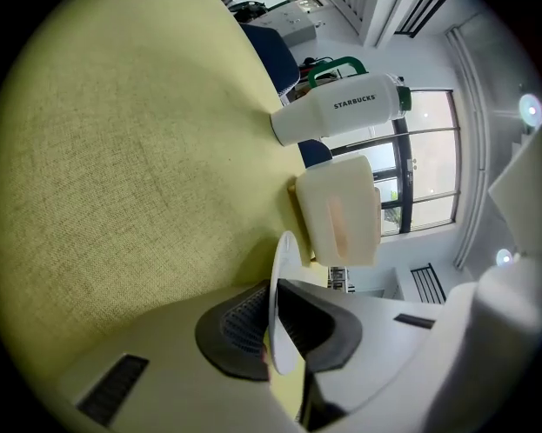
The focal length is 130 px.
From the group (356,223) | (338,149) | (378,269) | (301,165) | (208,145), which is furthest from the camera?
(378,269)

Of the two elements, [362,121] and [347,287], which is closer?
[362,121]

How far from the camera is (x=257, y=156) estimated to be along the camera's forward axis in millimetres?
160

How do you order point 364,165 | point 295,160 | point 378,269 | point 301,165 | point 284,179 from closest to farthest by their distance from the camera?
point 364,165 < point 284,179 < point 295,160 < point 301,165 < point 378,269

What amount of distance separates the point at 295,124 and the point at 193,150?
0.188 m

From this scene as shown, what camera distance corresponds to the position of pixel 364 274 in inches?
140.46

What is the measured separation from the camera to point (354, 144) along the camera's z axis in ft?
7.778

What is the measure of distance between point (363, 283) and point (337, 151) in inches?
169.60

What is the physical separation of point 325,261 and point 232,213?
0.217 metres

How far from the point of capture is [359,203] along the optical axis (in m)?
0.172

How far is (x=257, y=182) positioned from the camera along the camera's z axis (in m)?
0.154

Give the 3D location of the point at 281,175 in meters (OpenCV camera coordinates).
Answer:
(0.017, -0.069, 0.214)

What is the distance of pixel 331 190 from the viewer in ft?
0.612

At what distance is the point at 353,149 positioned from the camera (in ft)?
8.020

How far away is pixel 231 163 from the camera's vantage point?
122 mm

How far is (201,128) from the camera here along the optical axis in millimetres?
94

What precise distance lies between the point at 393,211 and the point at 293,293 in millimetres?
4117

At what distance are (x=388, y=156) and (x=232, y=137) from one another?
3617mm

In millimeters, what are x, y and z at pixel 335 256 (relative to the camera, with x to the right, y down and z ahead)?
(124, 78, 232)

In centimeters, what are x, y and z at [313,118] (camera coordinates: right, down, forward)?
(7.0, -16.2, 18.2)

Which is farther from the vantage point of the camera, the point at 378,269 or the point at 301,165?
the point at 378,269

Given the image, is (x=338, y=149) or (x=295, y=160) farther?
(x=338, y=149)

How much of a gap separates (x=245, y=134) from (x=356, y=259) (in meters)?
0.271
